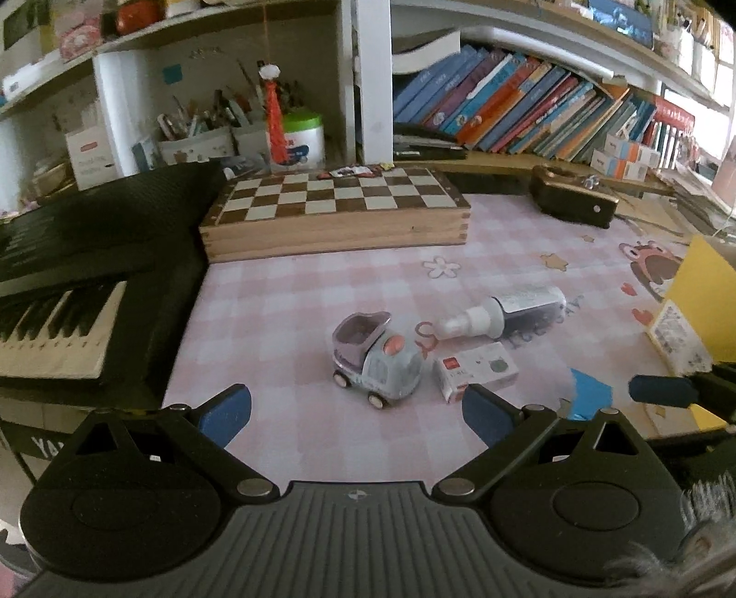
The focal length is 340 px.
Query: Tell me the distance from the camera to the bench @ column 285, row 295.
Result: 0.307 meters
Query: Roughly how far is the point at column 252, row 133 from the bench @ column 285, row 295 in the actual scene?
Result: 0.393 meters
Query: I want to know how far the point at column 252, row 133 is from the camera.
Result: 0.536 meters
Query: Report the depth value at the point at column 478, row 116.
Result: 0.476 meters
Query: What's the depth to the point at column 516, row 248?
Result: 0.362 meters
